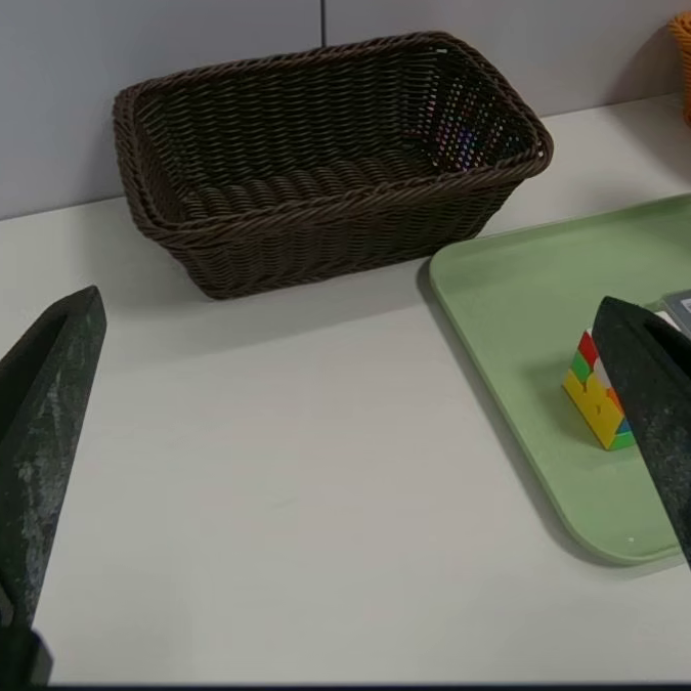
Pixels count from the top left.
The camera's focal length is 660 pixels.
line length the multicoloured puzzle cube @ (587, 384) to the dark basket @ (332, 159):
307 mm.
the dark basket length:
294 mm.
camera proximity the dark basket vs the multicoloured puzzle cube:
The multicoloured puzzle cube.
